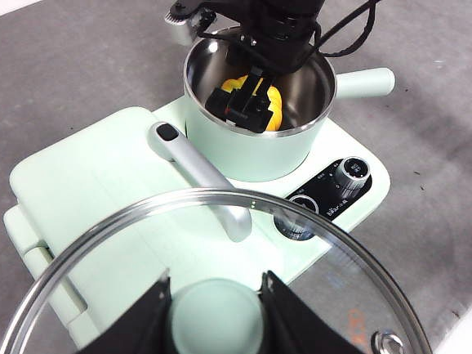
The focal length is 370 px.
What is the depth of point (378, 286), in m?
0.156
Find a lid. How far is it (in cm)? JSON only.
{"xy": [171, 235], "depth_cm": 34.2}
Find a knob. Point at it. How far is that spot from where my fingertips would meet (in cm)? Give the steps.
Where the fingertips would meet: at (219, 285), depth: about 12.3 cm
Knob: at (353, 172), depth: about 40.9 cm
Ahead = object depth - fingertip depth = 40.9 - 12.3 = 28.6 cm
Right of the fingertips: about 14.9 cm
Down from the fingertips: about -5.7 cm
Straight-line distance = sqrt(ahead^2 + right^2 + down^2) = sqrt(28.6^2 + 14.9^2 + (-5.7)^2) = 32.7 cm
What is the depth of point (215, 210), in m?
0.350
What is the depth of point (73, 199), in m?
0.354
